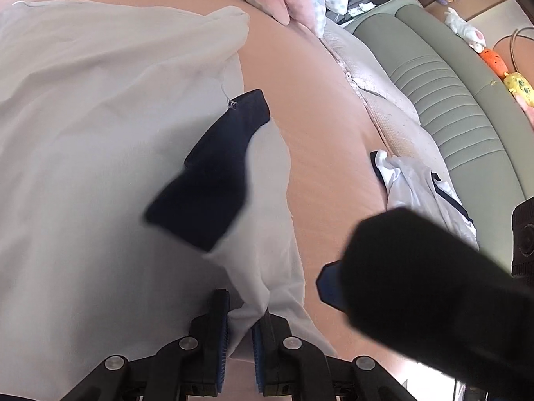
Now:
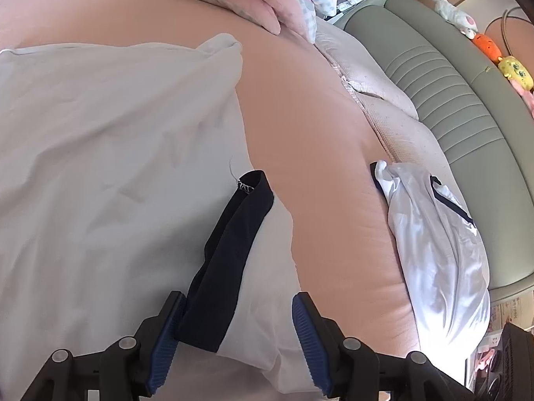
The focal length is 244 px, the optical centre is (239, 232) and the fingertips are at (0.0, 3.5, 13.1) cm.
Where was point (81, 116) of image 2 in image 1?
[77, 50]
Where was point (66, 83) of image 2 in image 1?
[71, 27]
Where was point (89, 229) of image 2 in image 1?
[60, 135]
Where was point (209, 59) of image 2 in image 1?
[215, 21]
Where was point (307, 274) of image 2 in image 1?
[300, 241]
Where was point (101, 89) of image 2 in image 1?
[103, 32]
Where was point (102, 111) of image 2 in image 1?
[99, 47]
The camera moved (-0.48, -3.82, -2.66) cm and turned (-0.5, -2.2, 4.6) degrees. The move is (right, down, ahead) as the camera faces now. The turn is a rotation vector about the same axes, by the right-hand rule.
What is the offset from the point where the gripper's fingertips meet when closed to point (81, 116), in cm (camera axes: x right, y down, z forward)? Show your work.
In image 1: (77, 50)
Lens distortion: too large to triangulate
Depth ≈ 14.1 cm
Right of the camera ≈ -12.1 cm
Down from the camera ≈ -8.9 cm
Offset = (right, down, depth) - fingertips = (-12.1, -8.9, 14.1) - (0.0, 3.5, 13.1) = (-12.1, -12.4, 1.0) cm
Between the fingers? no
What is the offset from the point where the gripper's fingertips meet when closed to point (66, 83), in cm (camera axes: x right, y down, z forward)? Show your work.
In image 1: (71, 27)
Lens distortion: too large to triangulate
Depth ≈ 14.7 cm
Right of the camera ≈ -15.7 cm
Down from the camera ≈ -13.6 cm
Offset = (right, down, depth) - fingertips = (-15.7, -13.6, 14.7) - (0.0, 3.5, 13.1) = (-15.7, -17.1, 1.6) cm
Between the fingers? no
